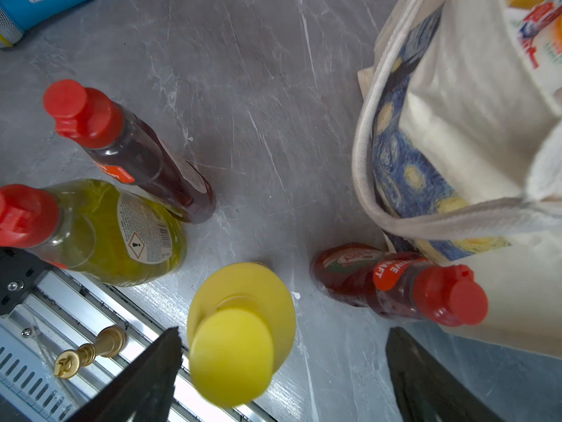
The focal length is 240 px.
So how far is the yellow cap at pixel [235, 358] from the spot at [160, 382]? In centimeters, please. 3.0
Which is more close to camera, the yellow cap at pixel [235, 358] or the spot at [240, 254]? yellow cap at pixel [235, 358]
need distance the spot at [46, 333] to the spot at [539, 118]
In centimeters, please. 45.0
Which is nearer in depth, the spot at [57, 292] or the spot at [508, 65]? spot at [508, 65]
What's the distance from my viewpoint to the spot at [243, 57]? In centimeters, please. 36.9
